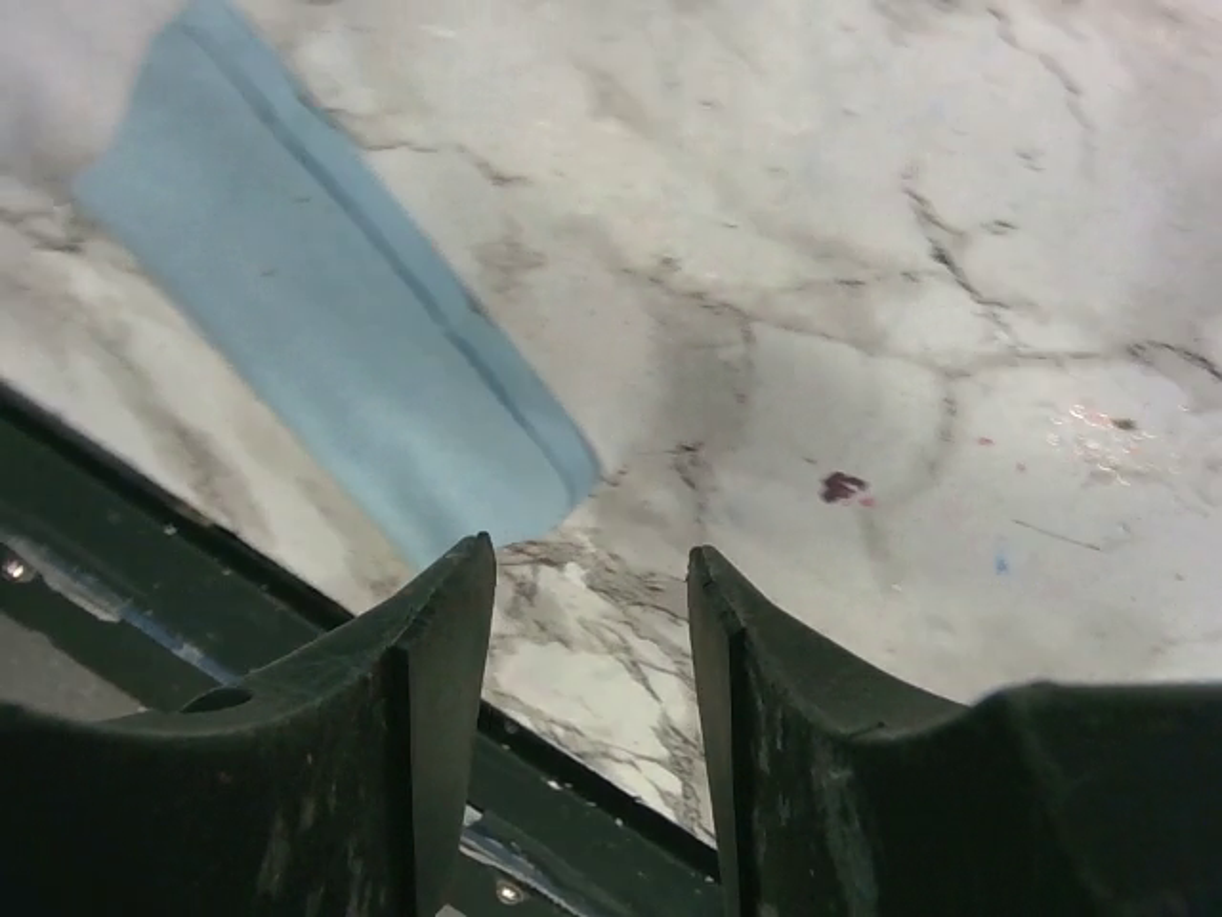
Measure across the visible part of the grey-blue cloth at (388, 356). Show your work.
Physical size: about 14.3 cm
Edges: (138, 85), (547, 529)
Size in the image = sqrt((547 - 138)^2 + (529 - 85)^2) = 604 px
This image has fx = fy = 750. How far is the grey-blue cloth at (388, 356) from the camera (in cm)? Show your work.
Depth = focal length * physical size / size in the image = 750 * 14.3 / 604 = 17.8 cm
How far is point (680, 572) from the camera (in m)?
0.191
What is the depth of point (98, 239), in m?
0.202
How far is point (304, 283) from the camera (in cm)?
18.5
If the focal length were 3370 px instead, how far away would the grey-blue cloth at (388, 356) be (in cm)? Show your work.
Depth = focal length * physical size / size in the image = 3370 * 14.3 / 604 = 79.8 cm
